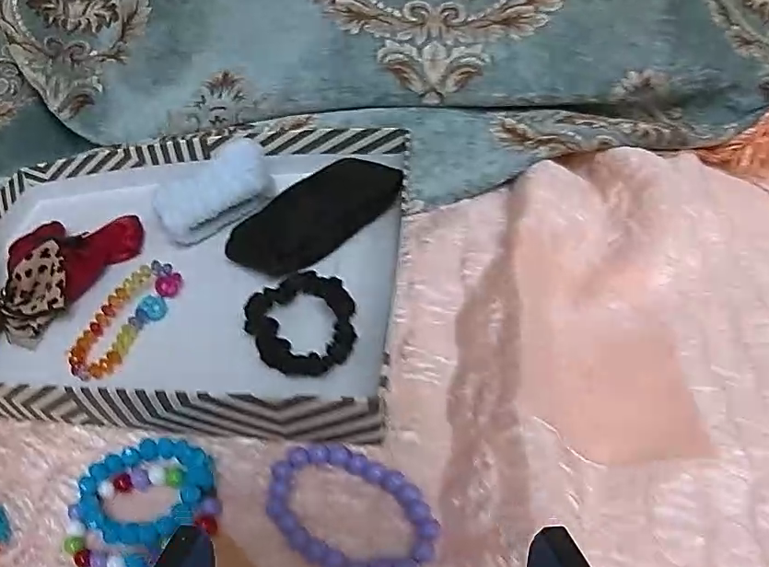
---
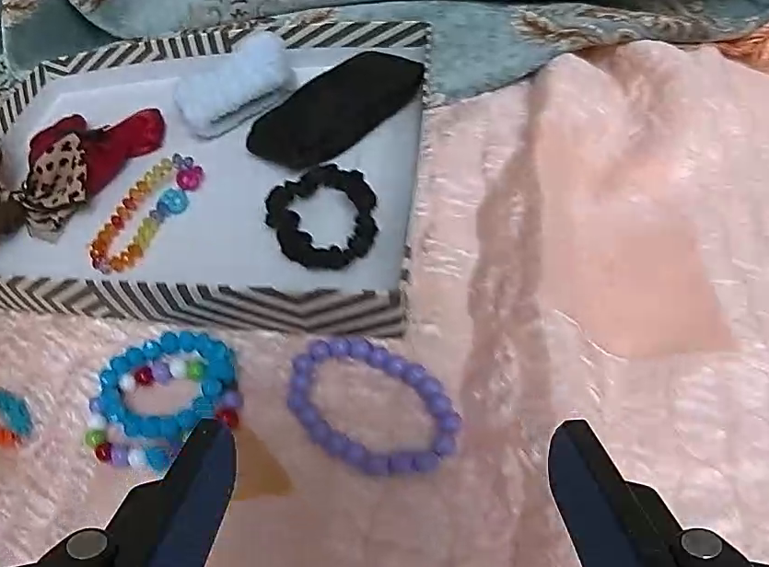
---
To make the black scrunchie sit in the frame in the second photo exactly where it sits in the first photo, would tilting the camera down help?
no
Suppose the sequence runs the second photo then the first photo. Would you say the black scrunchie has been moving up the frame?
no
